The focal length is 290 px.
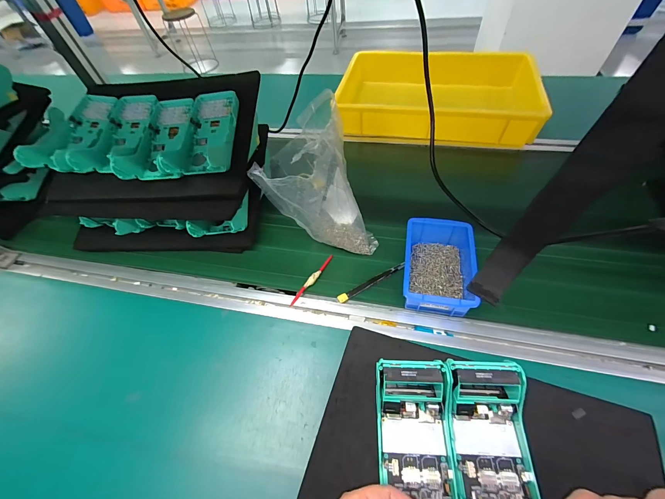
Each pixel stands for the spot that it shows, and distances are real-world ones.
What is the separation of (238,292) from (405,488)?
0.34m

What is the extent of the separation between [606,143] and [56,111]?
915 millimetres

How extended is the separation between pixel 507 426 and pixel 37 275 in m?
0.78

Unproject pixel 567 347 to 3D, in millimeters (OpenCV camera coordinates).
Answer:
(314, 131, 383)

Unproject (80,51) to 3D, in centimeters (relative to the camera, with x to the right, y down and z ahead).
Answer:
(-57.8, -45.5, 65.9)

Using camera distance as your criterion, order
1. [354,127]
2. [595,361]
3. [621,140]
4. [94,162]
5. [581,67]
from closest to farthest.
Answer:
1. [621,140]
2. [595,361]
3. [94,162]
4. [354,127]
5. [581,67]

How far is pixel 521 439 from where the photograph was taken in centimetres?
30.4

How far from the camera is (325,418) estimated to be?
0.35m

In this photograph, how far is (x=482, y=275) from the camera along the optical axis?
0.24 m

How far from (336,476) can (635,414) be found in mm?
337

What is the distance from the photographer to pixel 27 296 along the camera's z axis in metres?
0.51

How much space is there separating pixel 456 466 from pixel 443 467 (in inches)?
0.50

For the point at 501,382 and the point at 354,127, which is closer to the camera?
the point at 501,382

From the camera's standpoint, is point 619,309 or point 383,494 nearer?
point 383,494

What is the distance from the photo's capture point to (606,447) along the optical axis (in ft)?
1.00

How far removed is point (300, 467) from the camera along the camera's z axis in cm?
32.3

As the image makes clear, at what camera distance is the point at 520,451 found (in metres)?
0.30

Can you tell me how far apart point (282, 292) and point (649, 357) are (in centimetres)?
51.0

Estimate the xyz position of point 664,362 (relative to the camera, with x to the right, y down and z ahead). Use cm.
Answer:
(42.5, 14.4, 36.6)

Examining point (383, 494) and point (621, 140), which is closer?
point (621, 140)

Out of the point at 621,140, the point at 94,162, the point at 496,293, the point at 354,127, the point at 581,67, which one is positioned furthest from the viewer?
the point at 581,67

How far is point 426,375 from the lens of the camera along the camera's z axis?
30.3 cm

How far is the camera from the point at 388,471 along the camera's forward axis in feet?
0.99
